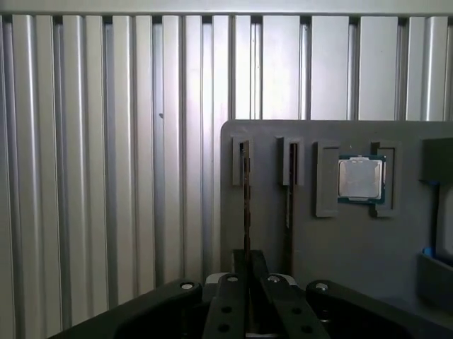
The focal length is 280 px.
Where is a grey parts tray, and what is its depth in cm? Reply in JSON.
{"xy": [362, 246], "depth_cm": 22.4}
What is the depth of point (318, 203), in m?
0.213
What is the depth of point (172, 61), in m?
0.222
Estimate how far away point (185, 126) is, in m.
0.225
